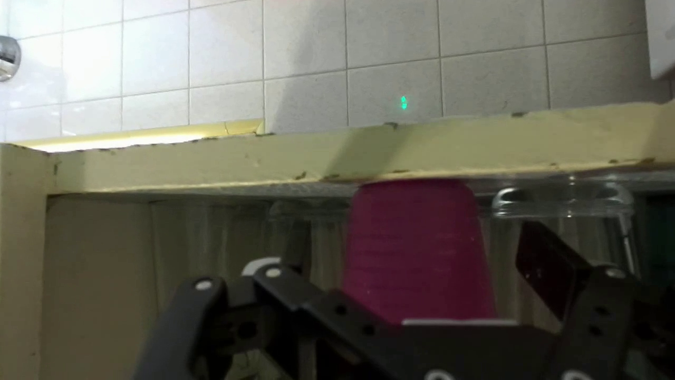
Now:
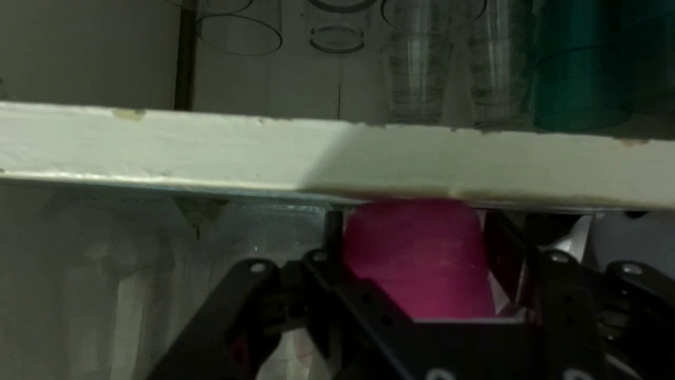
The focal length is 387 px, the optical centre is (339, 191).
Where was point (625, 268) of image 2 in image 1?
on the gripper
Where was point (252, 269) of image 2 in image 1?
on the gripper
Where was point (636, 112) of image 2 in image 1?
out of view
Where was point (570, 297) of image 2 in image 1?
on the gripper
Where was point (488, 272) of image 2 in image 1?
on the gripper
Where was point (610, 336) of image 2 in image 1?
on the gripper
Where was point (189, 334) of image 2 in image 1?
on the gripper
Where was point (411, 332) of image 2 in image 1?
on the gripper
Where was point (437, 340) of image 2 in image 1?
on the gripper
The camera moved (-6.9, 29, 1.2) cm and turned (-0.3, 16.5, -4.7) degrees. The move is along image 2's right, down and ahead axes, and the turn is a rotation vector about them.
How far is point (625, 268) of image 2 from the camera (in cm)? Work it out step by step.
In image 1: it moves with the camera, so can't triangulate
Depth by eye ≈ 11.5 cm
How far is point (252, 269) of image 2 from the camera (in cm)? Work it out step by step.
In image 1: it moves with the camera, so can't triangulate
Depth by eye ≈ 11.4 cm
